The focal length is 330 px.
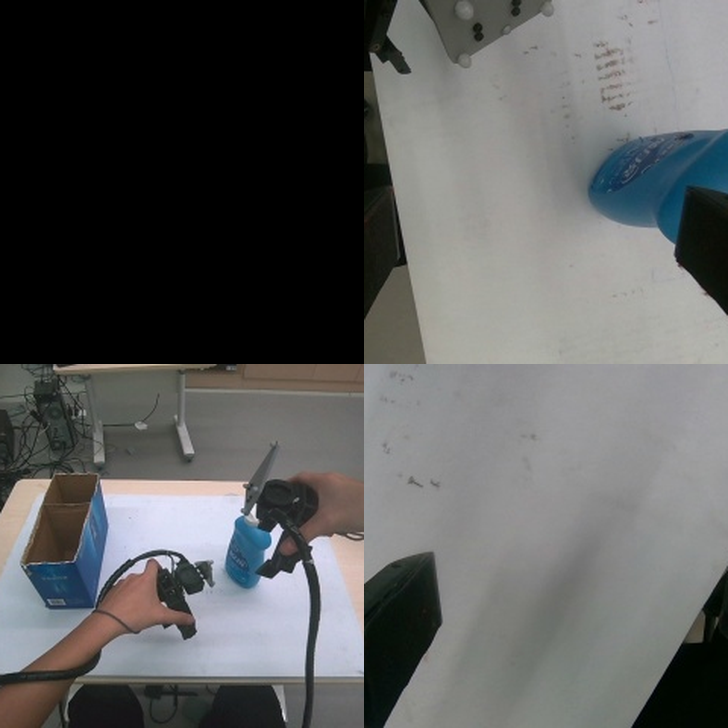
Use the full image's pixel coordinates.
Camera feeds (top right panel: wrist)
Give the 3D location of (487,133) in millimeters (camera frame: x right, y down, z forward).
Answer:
(-65, -52, 358)

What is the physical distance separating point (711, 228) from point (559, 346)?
34.1 cm

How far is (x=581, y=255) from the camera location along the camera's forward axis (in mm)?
379

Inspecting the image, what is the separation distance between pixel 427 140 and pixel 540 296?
0.22 metres

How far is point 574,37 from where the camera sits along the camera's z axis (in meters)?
0.36

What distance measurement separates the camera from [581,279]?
381 mm

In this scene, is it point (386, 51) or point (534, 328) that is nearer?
point (386, 51)

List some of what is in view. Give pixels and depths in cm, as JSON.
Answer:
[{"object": "bottle", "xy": [672, 178], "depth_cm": 22.4}]

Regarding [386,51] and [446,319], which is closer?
[386,51]

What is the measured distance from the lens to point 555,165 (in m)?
0.37

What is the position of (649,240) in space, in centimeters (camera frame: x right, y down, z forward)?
(11.7, 6.7, 39.1)

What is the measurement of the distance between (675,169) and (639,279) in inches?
7.99

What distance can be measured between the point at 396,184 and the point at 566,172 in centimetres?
18.7

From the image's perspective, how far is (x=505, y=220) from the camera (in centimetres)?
36.5

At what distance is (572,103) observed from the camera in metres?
0.37

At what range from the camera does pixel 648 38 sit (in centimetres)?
37.8

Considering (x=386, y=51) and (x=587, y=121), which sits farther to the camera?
(x=587, y=121)

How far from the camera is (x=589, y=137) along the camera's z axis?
1.229 feet
